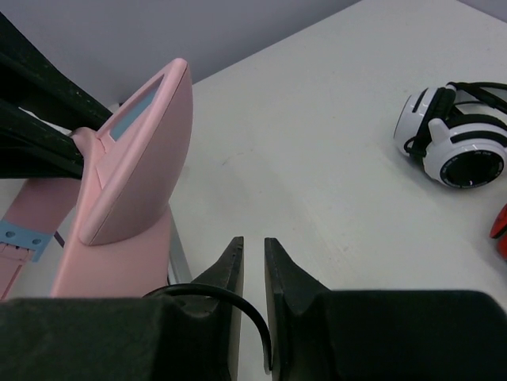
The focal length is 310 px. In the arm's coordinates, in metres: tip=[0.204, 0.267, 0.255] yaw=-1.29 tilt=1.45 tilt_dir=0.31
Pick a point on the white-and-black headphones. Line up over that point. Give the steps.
White-and-black headphones: pixel (460, 148)
Where the gripper would land: (253, 241)
Gap right in the image ~ 0.200 m
Gap up in the image ~ 0.178 m
Image right, in the arm's axes = (cos(yaw), sin(yaw)) = (cos(-1.29), sin(-1.29)) = (0.277, -0.961)
Image up, in the arm's axes = (-sin(yaw), cos(yaw)) = (0.961, 0.277)
Move = gap right * image right + gap up * image up = 0.200 * (0.277, -0.961) + 0.178 * (0.961, 0.277) = (0.226, -0.143) m
New position = tip + move = (0.204, 0.267) + (0.226, -0.143) = (0.430, 0.124) m
Length of the move = sqrt(0.226**2 + (-0.143)**2) = 0.267 m
Lined up to begin with (within 0.02 m)? 0.267 >= 0.02, so no
